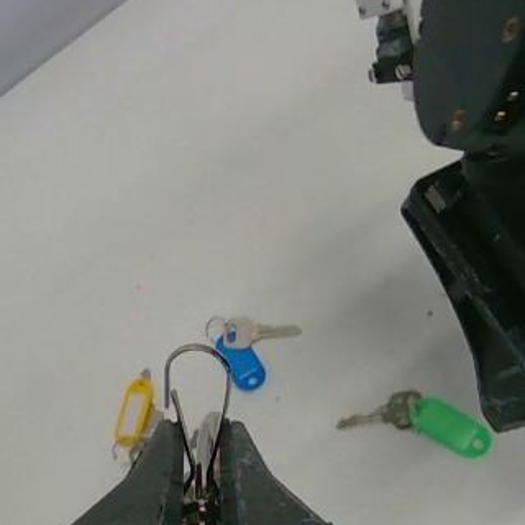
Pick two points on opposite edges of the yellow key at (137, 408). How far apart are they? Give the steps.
True size ≈ 5.5 cm
Endpoints: (126, 447), (148, 372)
Apparent size = √((148 - 126)² + (447 - 372)²) = 78 px
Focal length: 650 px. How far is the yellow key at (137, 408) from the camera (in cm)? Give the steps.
Depth = focal length × true size / apparent size = 650 × 5.5 / 78 = 45.8 cm
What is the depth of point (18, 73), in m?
0.657
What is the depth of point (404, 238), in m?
0.438
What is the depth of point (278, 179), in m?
0.493
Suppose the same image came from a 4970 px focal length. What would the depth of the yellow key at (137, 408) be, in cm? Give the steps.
Depth = focal length × true size / apparent size = 4970 × 5.5 / 78 = 350.4 cm
